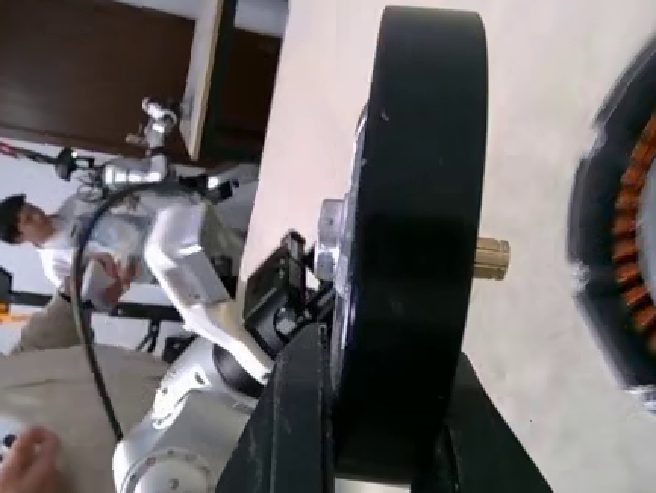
How far would I have to move to get from the spot at (364, 119) to the spot at (267, 325) in a straight line?
a. 20.2 centimeters
b. 5.6 centimeters
c. 10.6 centimeters
a. 20.2 centimeters
From the camera, how far is the spot at (364, 119)?
a. 7.7 centimeters
b. 3.9 centimeters
a. 7.7 centimeters
does the spot at (577, 404) exceed 10 centimeters in distance from the camera
a. No
b. Yes
b. Yes
Measure how far the spot at (28, 339) and the spot at (470, 204) are from each other.
a. 56.3 centimeters
b. 101.0 centimeters
b. 101.0 centimeters
Q: distance between the spot at (415, 305) and the spot at (577, 404)?
a. 49.0 centimeters
b. 9.5 centimeters
c. 16.4 centimeters
d. 28.4 centimeters
c. 16.4 centimeters
Of the two, the spot at (267, 325) and the spot at (152, 410), which is closest to the camera?
a. the spot at (152, 410)
b. the spot at (267, 325)
b. the spot at (267, 325)
